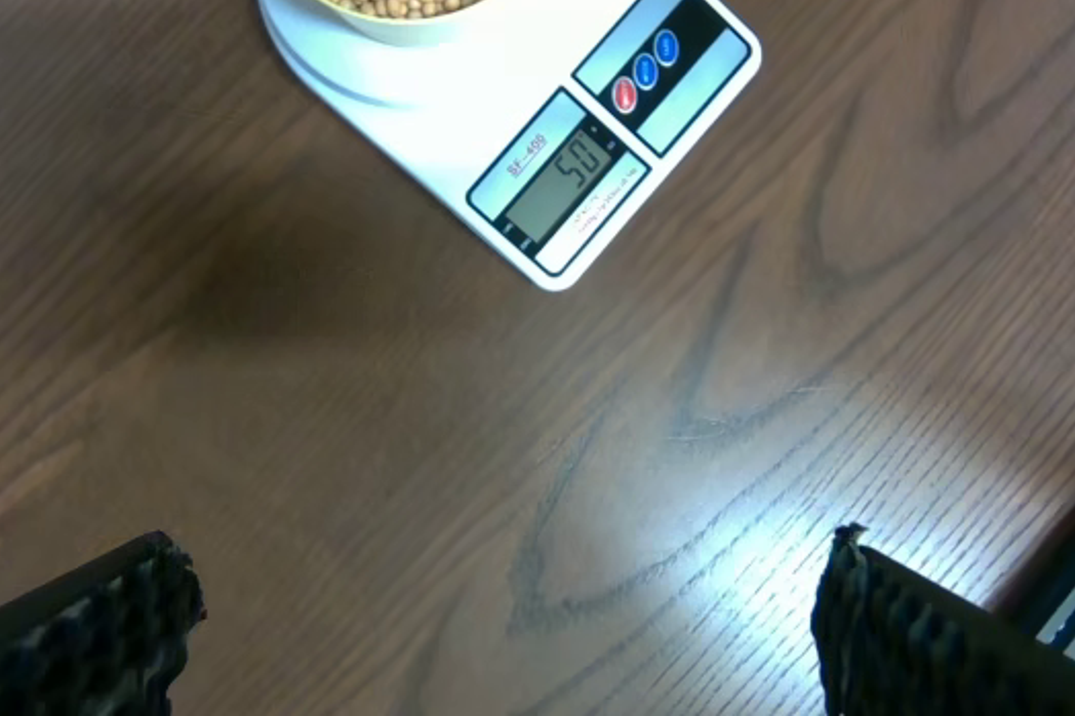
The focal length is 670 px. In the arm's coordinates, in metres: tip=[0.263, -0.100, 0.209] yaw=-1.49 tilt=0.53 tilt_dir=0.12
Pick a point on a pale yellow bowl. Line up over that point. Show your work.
Pale yellow bowl: at (407, 31)
Where the gripper would land: (516, 454)
Offset right in the image ≈ -0.042 m
Offset up in the image ≈ 0.163 m
Image right, in the arm's axes = (cos(yaw), sin(yaw)) = (cos(-1.49), sin(-1.49)) = (0.081, -0.997)
Image up, in the arm's axes = (-sin(yaw), cos(yaw)) = (0.997, 0.081)
Move = offset right × image right + offset up × image up = -0.042 × (0.081, -0.997) + 0.163 × (0.997, 0.081) = (0.159, 0.055) m
New position = tip + move = (0.263, -0.100) + (0.159, 0.055) = (0.422, -0.045) m
Length of the move = √(0.159² + 0.055²) = 0.168 m
Lined up already (within 0.02 m)? 0.168 ≥ 0.02, so no
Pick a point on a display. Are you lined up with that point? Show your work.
Display: at (579, 163)
Where the gripper would land: (516, 454)
Offset right in the image ≈ 0.027 m
Offset up in the image ≈ 0.131 m
Image right, in the arm's axes = (cos(yaw), sin(yaw)) = (cos(-1.49), sin(-1.49)) = (0.081, -0.997)
Image up, in the arm's axes = (-sin(yaw), cos(yaw)) = (0.997, 0.081)
Move = offset right × image right + offset up × image up = 0.027 × (0.081, -0.997) + 0.131 × (0.997, 0.081) = (0.133, -0.016) m
New position = tip + move = (0.263, -0.100) + (0.133, -0.016) = (0.396, -0.116) m
Length of the move = √(0.133² + (-0.016)²) = 0.134 m
Lined up (within 0.02 m)? 0.134 ≥ 0.02, so no
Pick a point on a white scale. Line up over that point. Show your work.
White scale: at (542, 113)
Where the gripper would land: (516, 454)
Offset right in the image ≈ 0.010 m
Offset up in the image ≈ 0.152 m
Image right, in the arm's axes = (cos(yaw), sin(yaw)) = (cos(-1.49), sin(-1.49)) = (0.081, -0.997)
Image up, in the arm's axes = (-sin(yaw), cos(yaw)) = (0.997, 0.081)
Move = offset right × image right + offset up × image up = 0.010 × (0.081, -0.997) + 0.152 × (0.997, 0.081) = (0.152, 0.002) m
New position = tip + move = (0.263, -0.100) + (0.152, 0.002) = (0.415, -0.098) m
Length of the move = √(0.152² + 0.002²) = 0.152 m
Lined up already (within 0.02 m)? 0.152 ≥ 0.02, so no
